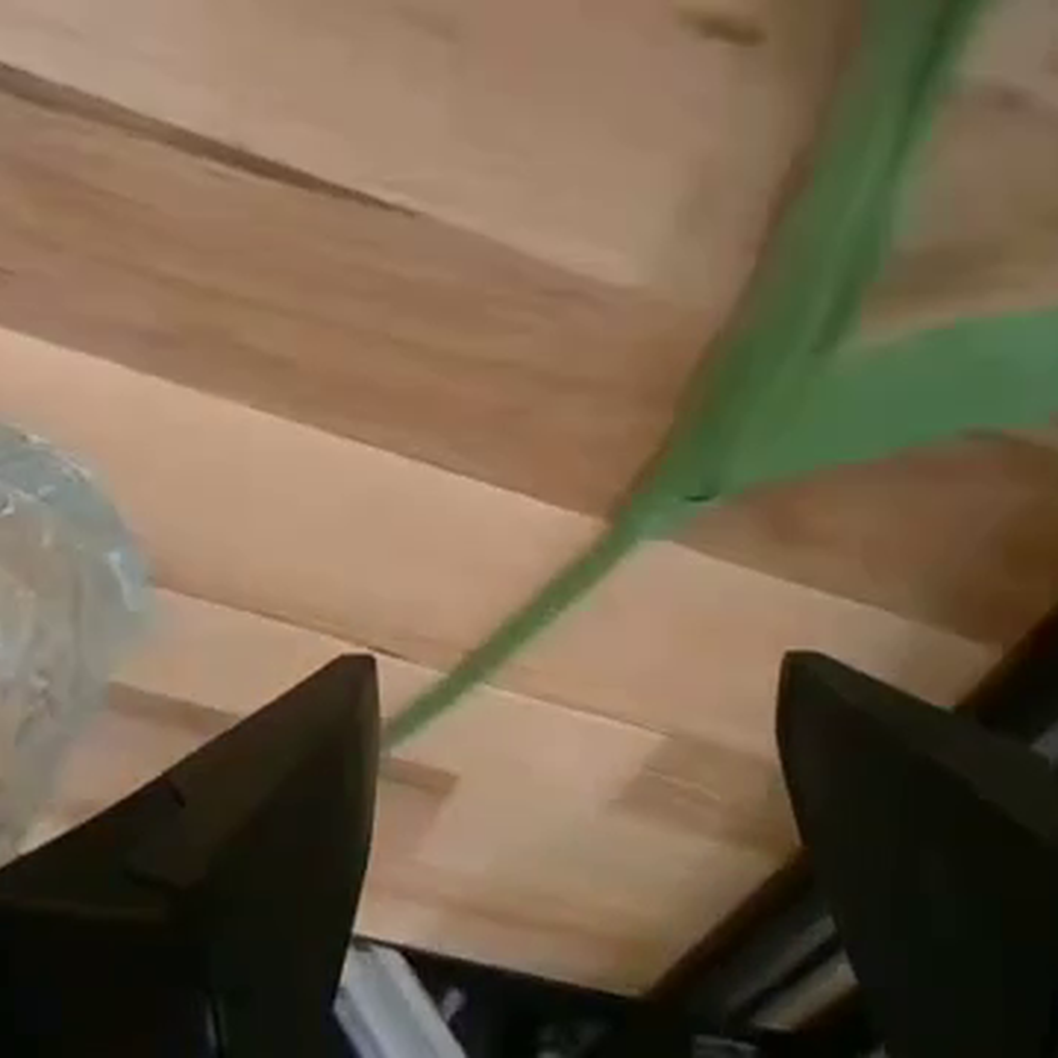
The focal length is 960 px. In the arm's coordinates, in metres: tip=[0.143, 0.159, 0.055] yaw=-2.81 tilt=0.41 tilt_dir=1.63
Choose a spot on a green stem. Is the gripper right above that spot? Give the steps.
Green stem: at (780, 351)
Going straight down, the gripper lands at: (615, 360)
Error right in the picture ≈ 0.026 m
Error up in the picture ≈ 0.005 m
Picture right, in the arm's axes = (cos(yaw), sin(yaw)) = (cos(-2.81), sin(-2.81)) = (-0.946, -0.326)
Picture up, in the arm's axes = (-sin(yaw), cos(yaw)) = (0.326, -0.946)
Move = error right * picture right + error up * picture up = 0.026 * (-0.946, -0.326) + 0.005 * (0.326, -0.946) = (-0.023, -0.013) m
New position = tip + move = (0.143, 0.159) + (-0.023, -0.013) = (0.120, 0.146) m
Length of the move = sqrt((-0.023)^2 + (-0.013)^2) = 0.026 m
Lined up (within 0.02 m)? 0.026 >= 0.02, so no
